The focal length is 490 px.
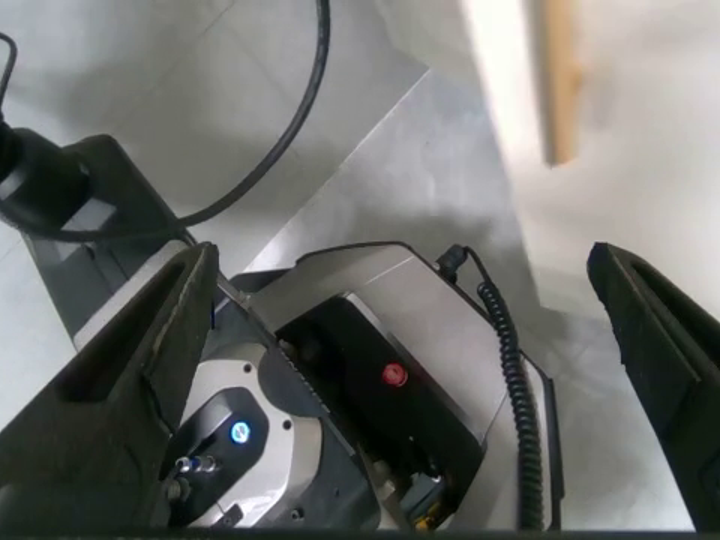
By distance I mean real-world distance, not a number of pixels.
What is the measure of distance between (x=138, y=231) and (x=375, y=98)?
1.651ft

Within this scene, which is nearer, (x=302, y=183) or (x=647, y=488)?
(x=647, y=488)

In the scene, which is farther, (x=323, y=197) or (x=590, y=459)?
(x=323, y=197)

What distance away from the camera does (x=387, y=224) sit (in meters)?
0.889

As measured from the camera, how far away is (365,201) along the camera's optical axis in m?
0.920

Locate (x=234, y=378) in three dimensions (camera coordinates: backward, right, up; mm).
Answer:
(-605, -153, -133)

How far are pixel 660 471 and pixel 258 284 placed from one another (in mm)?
685

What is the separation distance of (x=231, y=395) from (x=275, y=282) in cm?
33.2

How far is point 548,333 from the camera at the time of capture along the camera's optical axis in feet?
2.390

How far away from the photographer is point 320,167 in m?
0.946

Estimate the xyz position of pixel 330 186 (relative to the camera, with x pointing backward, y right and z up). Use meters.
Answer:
(-0.964, -0.057, 0.163)

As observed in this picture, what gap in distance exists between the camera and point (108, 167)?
2.134ft

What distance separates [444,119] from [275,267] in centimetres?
42.5

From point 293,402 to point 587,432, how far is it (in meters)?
0.407

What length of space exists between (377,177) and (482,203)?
0.207 meters

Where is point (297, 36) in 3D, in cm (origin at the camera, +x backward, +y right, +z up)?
(-73.1, -9.2, 34.6)

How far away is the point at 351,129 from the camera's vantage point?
925mm

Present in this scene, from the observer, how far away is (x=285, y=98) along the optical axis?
2.640ft

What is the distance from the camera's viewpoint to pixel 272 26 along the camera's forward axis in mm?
696

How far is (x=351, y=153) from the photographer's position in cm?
96.3

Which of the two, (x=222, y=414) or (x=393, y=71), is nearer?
(x=222, y=414)
